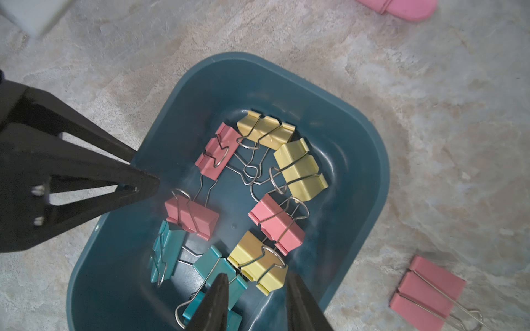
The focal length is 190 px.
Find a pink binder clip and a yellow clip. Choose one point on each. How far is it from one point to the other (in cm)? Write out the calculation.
Pink binder clip: pixel (188, 214), depth ≈ 17.7 cm
Yellow clip: pixel (264, 129), depth ≈ 17.4 cm
Gap in the image plane ≈ 10.3 cm
Depth gap = 17.7 − 17.4 = 0.3 cm
Straight-line distance = √(gap in the image plane² + depth gap²) = √(10.3² + 0.3²) = 10.3 cm
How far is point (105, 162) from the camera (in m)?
0.112
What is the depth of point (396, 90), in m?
0.181
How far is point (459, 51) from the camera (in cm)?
17.5
